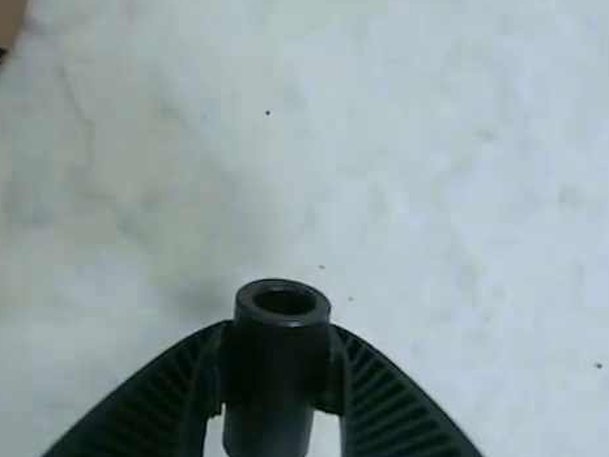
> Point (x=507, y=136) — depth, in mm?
130 millimeters
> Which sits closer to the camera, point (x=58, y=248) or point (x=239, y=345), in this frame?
point (x=239, y=345)
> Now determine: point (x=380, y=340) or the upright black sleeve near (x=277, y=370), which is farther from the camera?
point (x=380, y=340)
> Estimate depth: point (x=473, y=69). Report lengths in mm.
127 millimeters
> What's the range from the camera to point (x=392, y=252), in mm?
138 millimeters
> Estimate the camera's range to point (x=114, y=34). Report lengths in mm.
126 millimeters
